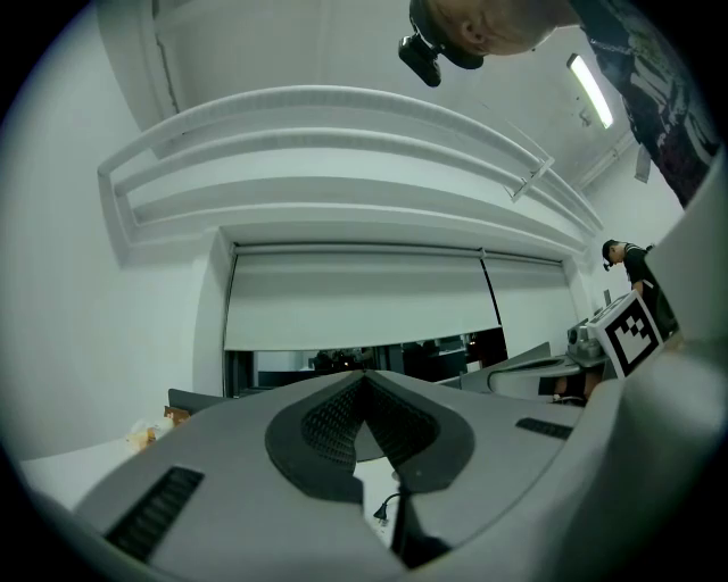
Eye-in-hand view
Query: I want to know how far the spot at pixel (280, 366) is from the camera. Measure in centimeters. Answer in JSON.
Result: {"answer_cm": 87.1}
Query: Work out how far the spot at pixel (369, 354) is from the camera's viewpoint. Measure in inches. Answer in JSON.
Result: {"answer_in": 37.3}
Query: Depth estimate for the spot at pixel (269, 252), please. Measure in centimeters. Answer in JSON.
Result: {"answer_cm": 94.0}
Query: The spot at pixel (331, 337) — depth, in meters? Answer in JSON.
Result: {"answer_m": 0.852}
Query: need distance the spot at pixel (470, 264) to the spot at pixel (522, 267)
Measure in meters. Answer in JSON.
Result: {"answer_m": 0.728}
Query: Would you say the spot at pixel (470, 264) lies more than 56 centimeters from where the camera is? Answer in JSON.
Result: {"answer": true}
